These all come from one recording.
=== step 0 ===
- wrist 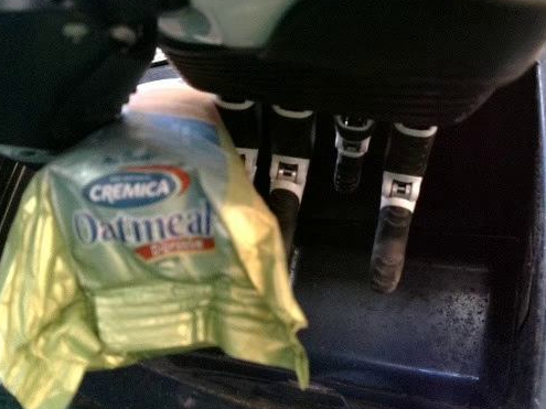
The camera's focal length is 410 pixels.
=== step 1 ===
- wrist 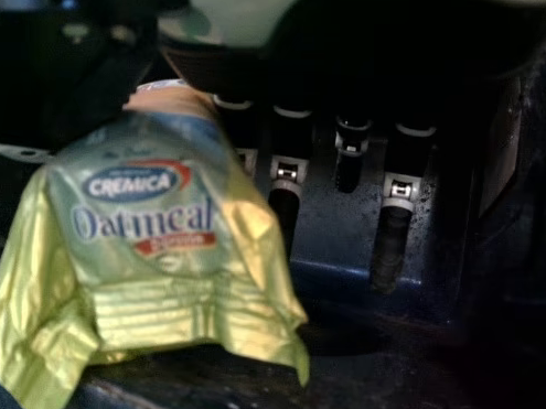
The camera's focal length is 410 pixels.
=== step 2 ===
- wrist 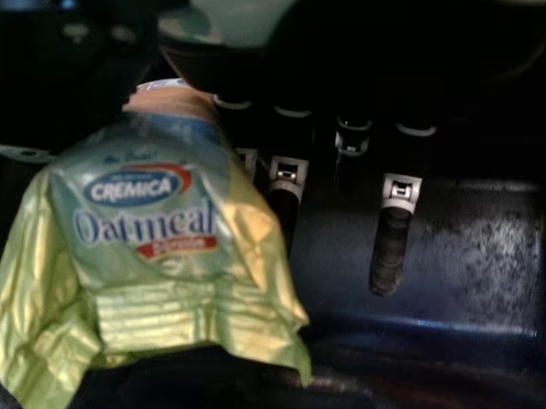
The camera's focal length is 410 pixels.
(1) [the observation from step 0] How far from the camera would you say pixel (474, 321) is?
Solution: It's about 39.3 cm away.
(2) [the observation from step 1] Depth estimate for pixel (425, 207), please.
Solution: The depth is 33.3 cm.
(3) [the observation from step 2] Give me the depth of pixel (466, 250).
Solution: Close to 30.9 cm.
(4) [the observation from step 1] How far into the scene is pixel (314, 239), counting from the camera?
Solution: Close to 36.3 cm.
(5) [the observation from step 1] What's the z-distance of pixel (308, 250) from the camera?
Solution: 36.4 cm.
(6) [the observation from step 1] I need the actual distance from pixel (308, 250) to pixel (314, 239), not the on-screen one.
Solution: Roughly 1.2 cm in a straight line.
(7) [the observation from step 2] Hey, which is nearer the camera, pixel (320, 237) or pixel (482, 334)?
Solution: The nearer one is pixel (482, 334).
